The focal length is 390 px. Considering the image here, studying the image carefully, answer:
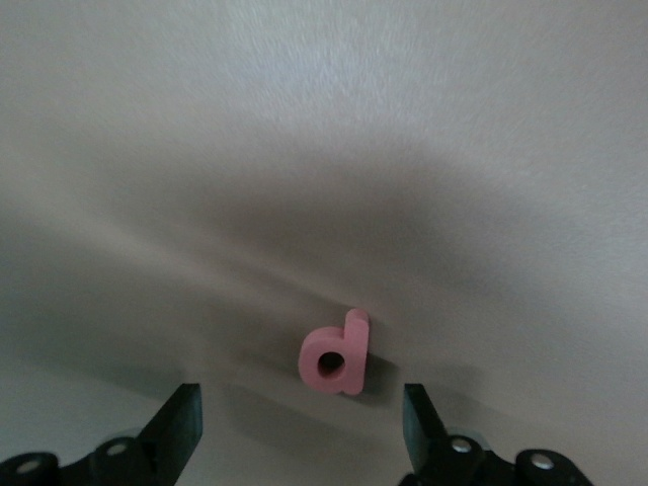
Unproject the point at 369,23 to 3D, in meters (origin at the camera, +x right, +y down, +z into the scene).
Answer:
(0.013, -0.069, 0.121)

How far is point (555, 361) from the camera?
0.494 feet

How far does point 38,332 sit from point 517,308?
185 mm

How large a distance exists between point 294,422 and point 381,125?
0.122m

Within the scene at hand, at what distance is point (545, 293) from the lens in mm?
143

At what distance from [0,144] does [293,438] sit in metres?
0.155

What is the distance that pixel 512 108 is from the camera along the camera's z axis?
0.126 meters

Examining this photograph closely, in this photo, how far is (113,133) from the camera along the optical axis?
132 mm

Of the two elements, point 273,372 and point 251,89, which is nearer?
point 251,89

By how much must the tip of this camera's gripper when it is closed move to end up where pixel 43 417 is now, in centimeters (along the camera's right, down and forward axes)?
(-11.0, 1.0, 0.1)

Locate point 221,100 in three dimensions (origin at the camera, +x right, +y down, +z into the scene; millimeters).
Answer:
(-35, -48, 128)

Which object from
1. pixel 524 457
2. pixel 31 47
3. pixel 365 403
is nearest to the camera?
pixel 524 457

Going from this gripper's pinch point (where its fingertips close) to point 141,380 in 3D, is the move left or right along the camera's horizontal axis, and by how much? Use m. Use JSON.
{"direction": "left", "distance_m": 0.065}

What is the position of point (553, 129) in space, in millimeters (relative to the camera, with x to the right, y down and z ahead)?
(74, -39, 127)

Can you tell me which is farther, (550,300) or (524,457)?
(550,300)

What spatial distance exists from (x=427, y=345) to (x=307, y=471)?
78mm

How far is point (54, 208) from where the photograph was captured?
0.140m

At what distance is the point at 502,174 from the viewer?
13.2cm

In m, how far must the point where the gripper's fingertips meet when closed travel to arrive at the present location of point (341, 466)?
0.036

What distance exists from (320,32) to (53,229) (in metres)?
0.117

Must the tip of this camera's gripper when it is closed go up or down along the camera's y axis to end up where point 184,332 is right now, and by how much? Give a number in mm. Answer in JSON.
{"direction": "up", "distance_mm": 29}

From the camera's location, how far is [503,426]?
0.522 feet

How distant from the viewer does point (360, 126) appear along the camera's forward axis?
12.9cm

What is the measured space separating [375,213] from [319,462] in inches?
4.33

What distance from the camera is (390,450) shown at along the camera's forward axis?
0.164 m

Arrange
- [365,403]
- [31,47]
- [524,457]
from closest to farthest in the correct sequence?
[524,457] < [31,47] < [365,403]
